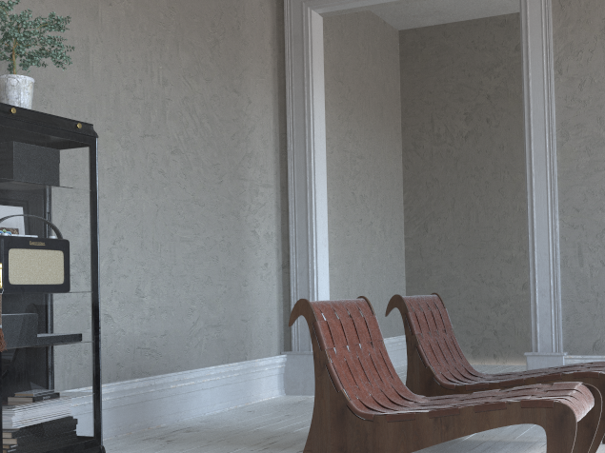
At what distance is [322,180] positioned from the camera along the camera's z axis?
6.18 metres

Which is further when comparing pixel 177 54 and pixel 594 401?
pixel 177 54

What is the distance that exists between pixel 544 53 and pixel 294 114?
1.84 metres

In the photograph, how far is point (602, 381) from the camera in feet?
10.7

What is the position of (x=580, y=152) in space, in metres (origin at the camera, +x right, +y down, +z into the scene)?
(1.75, -0.47, 5.18)

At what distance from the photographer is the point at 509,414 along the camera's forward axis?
2.59 m

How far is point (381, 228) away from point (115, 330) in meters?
3.64

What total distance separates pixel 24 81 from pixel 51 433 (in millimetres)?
1373

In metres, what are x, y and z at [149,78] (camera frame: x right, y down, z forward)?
(-0.86, -0.84, 5.00)

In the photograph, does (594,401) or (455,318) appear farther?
(455,318)

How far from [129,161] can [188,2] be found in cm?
119

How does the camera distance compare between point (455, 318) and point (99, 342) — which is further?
point (455, 318)

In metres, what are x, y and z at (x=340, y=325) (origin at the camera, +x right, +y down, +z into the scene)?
(0.14, 0.36, 3.08)

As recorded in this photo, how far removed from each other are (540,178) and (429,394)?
2.18m

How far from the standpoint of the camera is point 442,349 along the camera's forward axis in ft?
12.6

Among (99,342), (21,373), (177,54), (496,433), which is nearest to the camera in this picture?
(21,373)

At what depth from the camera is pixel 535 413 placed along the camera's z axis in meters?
2.55

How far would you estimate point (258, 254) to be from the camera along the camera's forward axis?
5907 mm

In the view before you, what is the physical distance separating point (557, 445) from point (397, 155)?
19.3 ft

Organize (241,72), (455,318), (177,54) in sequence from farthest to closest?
(455,318)
(241,72)
(177,54)

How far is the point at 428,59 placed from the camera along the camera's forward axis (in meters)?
8.23

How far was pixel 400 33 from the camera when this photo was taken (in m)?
8.39

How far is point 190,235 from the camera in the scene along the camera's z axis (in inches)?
206
